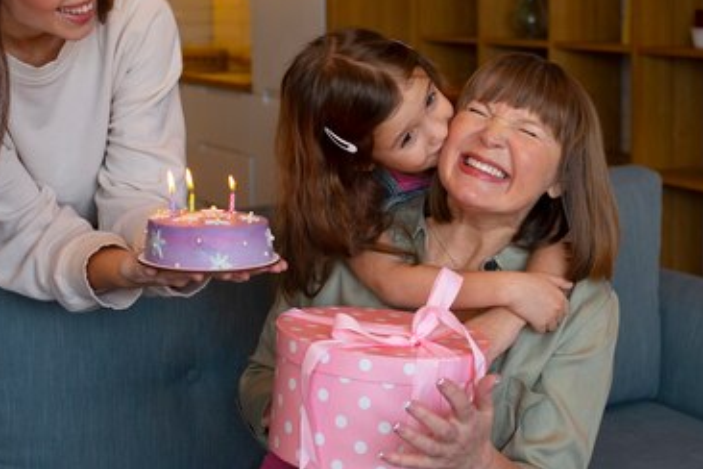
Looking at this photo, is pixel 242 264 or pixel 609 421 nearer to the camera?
pixel 242 264

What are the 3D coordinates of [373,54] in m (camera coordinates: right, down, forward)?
(0.03, -0.22, 1.75)

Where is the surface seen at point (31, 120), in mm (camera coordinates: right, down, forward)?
(-444, -159, 1979)

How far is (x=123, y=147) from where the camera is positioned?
203 centimetres

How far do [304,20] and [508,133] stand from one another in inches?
140

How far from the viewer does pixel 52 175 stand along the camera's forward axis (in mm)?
2016

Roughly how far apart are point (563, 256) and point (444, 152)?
0.21 m

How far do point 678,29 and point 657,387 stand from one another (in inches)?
63.3

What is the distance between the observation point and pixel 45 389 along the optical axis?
2.05 metres

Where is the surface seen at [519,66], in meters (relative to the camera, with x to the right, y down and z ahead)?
(0.21, -0.21, 1.77)

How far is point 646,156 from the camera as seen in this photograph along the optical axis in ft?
12.9

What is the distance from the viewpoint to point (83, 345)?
2.07 m

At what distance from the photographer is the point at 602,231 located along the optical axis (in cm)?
180

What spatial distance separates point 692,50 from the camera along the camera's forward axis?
12.1 feet

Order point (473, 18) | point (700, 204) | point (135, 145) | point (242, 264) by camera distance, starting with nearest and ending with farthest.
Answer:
point (242, 264)
point (135, 145)
point (700, 204)
point (473, 18)

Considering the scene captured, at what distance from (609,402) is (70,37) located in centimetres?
125

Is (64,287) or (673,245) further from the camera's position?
(673,245)

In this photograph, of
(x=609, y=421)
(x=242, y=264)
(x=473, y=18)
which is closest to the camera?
(x=242, y=264)

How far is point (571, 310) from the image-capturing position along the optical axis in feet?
5.90

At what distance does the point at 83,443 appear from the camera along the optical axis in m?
2.08

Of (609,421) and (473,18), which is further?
(473,18)

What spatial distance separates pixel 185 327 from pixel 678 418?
0.94 metres

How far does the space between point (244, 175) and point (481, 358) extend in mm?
4082
